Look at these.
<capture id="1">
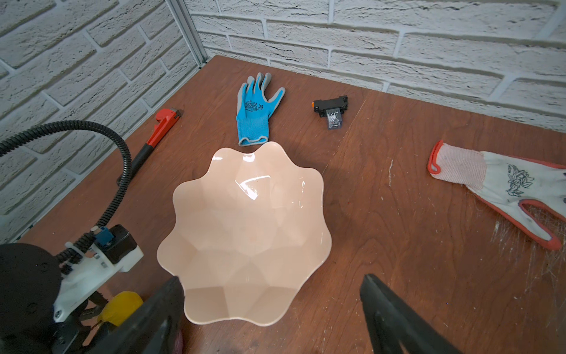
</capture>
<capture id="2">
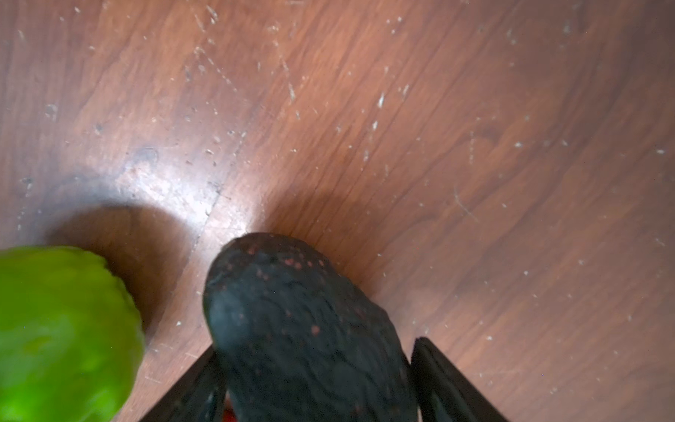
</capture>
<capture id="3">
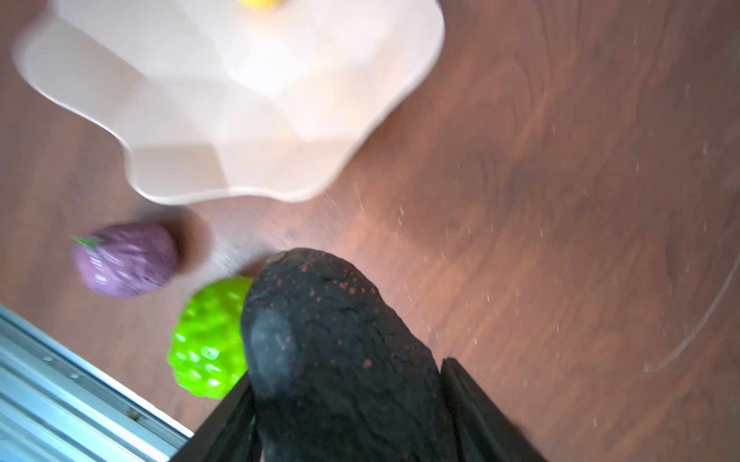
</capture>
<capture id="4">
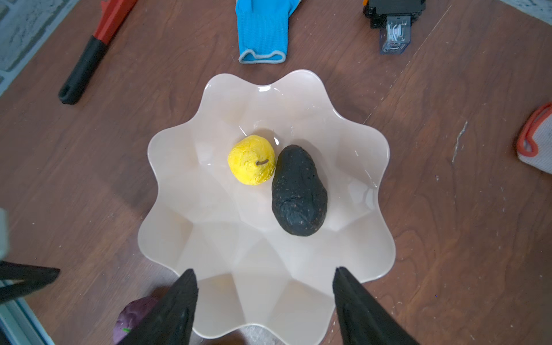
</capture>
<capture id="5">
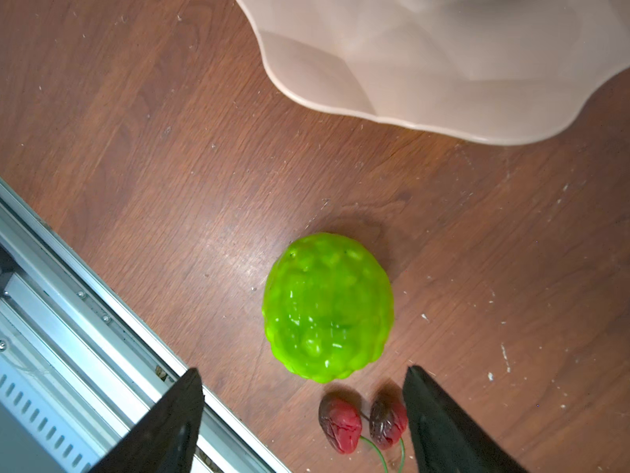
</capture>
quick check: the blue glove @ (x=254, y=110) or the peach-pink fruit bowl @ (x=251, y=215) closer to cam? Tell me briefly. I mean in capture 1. The peach-pink fruit bowl is nearer.
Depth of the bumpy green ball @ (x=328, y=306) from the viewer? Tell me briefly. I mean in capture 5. I'd say 12.8 cm.
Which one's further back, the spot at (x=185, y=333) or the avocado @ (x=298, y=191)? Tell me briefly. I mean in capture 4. The avocado @ (x=298, y=191) is the more distant one.
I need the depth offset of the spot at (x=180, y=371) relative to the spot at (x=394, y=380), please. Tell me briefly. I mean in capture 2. That's about 5.1 cm.
